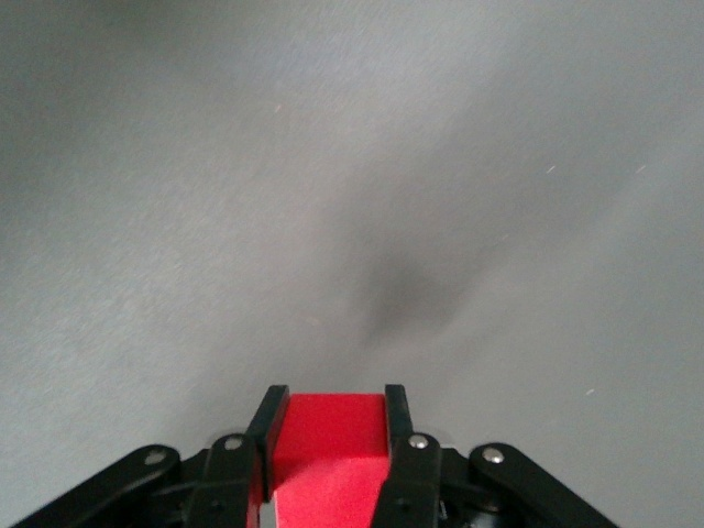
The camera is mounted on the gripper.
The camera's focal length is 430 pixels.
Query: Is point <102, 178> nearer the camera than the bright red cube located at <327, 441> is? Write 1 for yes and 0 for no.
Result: 0
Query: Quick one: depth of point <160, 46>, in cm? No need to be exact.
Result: 18 centimetres or so.
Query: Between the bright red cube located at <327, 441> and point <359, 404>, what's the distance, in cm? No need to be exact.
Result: About 2 centimetres, straight-line.
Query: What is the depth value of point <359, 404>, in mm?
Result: Looks like 138 millimetres.
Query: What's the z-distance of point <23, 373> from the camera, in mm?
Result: Roughly 204 millimetres.
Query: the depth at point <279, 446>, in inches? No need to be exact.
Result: Roughly 5 inches.
